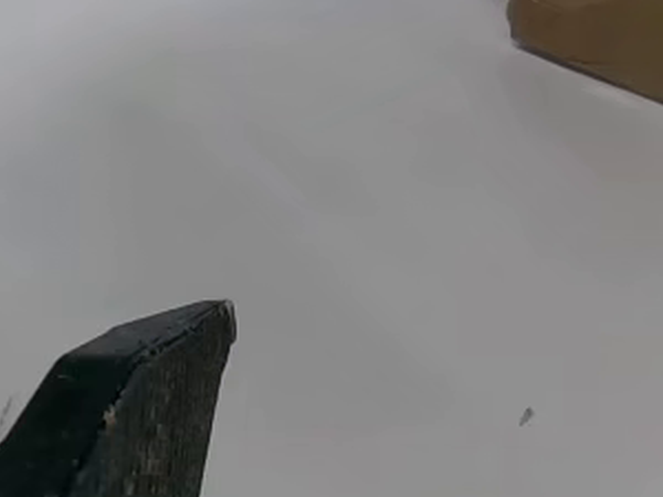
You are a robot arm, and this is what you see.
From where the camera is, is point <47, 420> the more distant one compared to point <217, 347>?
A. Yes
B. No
B
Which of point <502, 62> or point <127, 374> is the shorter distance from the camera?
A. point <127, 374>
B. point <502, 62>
A
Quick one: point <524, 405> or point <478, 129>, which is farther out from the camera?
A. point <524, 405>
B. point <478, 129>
B
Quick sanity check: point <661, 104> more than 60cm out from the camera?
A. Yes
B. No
B
